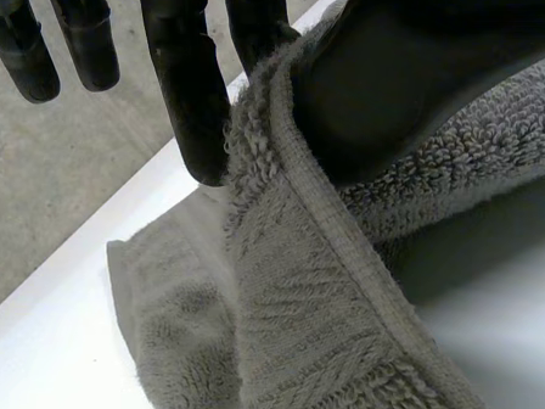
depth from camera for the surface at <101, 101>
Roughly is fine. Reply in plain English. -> Somewhere near 67 centimeters.
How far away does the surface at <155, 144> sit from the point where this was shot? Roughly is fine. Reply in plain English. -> Maybe 72 centimeters.
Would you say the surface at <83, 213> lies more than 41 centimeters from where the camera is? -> yes
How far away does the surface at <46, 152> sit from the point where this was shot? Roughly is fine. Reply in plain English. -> 63 centimeters.
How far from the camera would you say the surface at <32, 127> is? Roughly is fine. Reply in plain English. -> Close to 62 centimeters.
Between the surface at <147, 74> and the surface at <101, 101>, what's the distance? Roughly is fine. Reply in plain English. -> Estimated: 8 centimeters.
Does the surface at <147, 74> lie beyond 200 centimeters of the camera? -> no
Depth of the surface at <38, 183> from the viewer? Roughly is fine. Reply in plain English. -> 62 centimeters, roughly.
